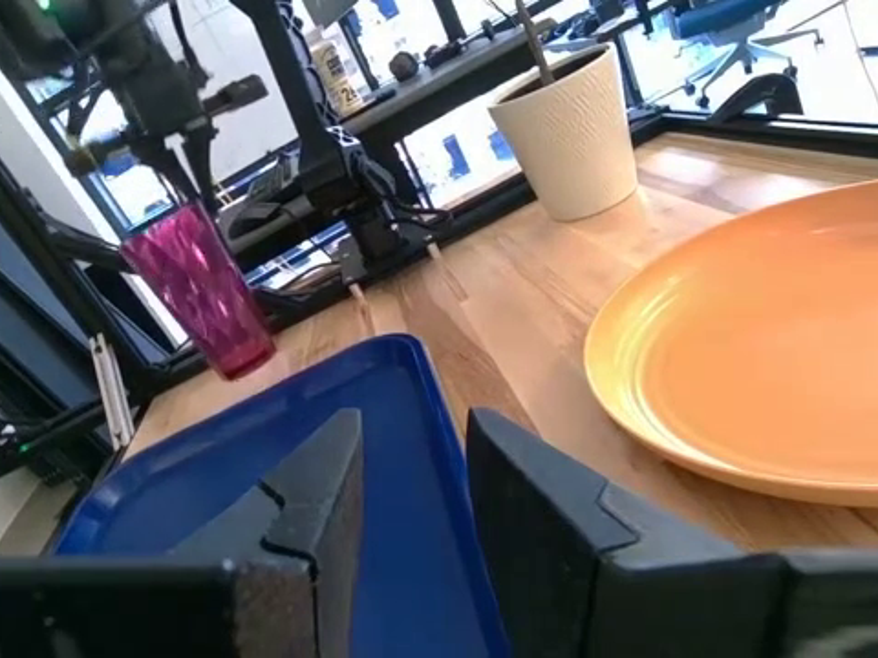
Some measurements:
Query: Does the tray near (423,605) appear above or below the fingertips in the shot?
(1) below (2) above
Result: (1)
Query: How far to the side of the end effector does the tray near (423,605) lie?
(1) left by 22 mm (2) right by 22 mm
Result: (2)
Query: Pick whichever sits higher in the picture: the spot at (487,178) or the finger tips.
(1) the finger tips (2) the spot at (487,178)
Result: (2)
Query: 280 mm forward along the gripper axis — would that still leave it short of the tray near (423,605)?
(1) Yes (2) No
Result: (2)
